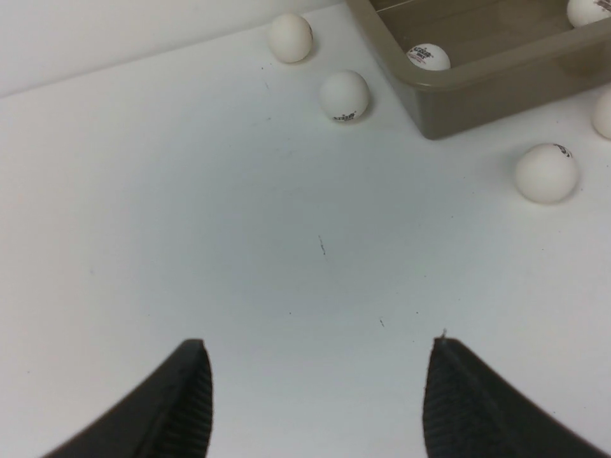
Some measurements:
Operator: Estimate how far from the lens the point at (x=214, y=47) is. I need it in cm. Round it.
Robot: 54
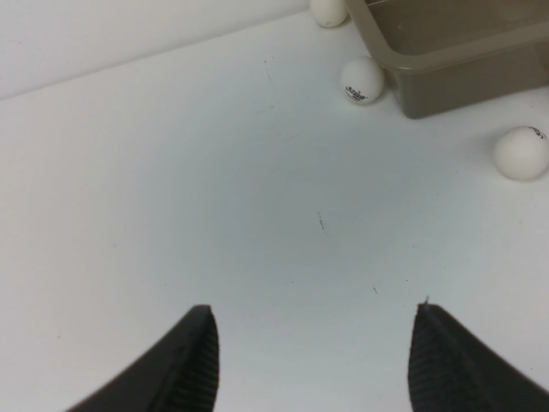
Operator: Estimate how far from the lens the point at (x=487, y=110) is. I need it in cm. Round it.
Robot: 44
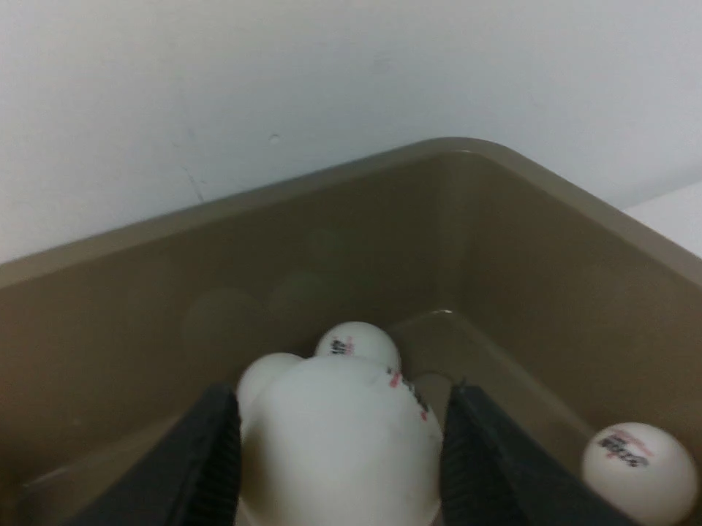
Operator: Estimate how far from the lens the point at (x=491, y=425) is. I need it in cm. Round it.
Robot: 10
